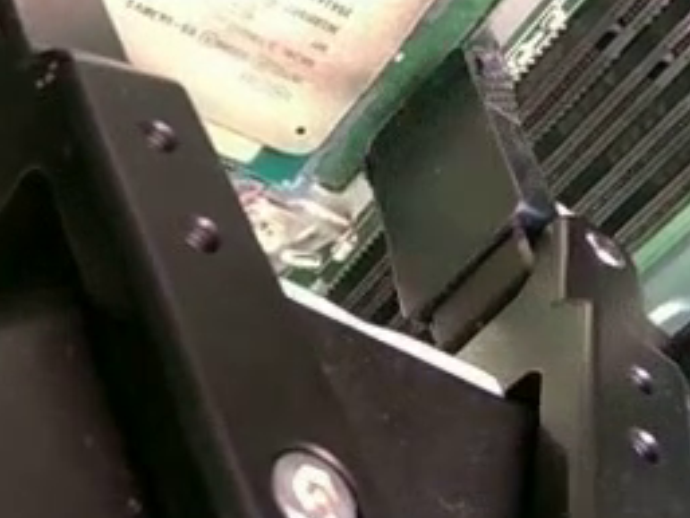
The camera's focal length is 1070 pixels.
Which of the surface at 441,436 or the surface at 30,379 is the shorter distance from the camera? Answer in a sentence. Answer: Of the surface at 441,436 and the surface at 30,379, the shallower in depth is the surface at 30,379.
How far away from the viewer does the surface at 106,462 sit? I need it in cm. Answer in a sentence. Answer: The z-distance from the camera to the surface at 106,462 is 7.0 cm.
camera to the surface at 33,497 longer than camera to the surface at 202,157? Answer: no
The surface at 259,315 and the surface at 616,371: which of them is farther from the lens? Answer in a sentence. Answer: Between the surface at 259,315 and the surface at 616,371, the greater distance from the camera belongs to the surface at 616,371.
